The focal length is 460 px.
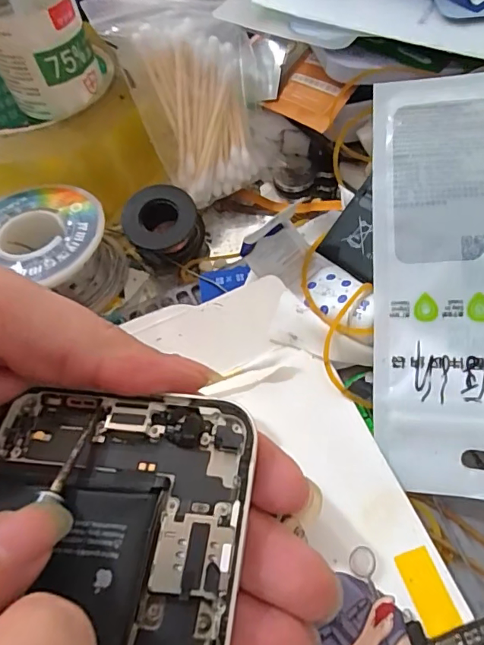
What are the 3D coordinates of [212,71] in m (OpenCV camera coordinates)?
(-0.013, -0.120, 0.212)

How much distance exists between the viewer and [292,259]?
19.2cm

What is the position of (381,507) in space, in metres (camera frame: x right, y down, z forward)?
(0.044, 0.055, 0.143)

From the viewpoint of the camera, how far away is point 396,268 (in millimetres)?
159

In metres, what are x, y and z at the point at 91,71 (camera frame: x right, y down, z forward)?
(-0.065, -0.114, 0.209)

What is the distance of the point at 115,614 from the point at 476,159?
169mm

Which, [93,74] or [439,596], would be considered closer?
[439,596]

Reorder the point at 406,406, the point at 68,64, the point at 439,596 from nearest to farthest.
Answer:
the point at 439,596, the point at 406,406, the point at 68,64

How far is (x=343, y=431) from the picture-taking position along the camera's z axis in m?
0.157

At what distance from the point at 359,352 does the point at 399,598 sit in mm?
74

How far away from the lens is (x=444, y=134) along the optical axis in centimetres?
15.6

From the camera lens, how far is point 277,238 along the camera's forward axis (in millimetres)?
193

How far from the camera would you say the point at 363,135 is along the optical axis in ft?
0.657

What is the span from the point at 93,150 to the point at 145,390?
12.0 cm

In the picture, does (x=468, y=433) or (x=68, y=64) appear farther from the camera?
(x=68, y=64)

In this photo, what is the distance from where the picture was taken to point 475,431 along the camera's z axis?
0.140 meters

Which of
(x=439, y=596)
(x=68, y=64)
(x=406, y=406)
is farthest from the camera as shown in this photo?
(x=68, y=64)

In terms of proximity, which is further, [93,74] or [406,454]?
[93,74]

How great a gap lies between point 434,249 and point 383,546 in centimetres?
9.4

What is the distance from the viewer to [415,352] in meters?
0.153

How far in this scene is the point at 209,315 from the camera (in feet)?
0.601

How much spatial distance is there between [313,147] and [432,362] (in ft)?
0.446

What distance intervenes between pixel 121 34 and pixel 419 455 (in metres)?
0.211
